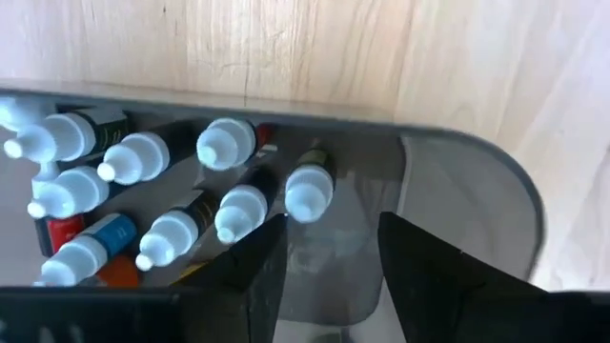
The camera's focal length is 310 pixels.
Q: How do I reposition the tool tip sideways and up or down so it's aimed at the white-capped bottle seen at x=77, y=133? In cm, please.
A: Left by 9.6 centimetres and up by 3.1 centimetres
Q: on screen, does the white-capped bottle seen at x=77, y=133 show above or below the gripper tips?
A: Above
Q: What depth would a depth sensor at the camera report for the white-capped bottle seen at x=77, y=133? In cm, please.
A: 11.4 centimetres
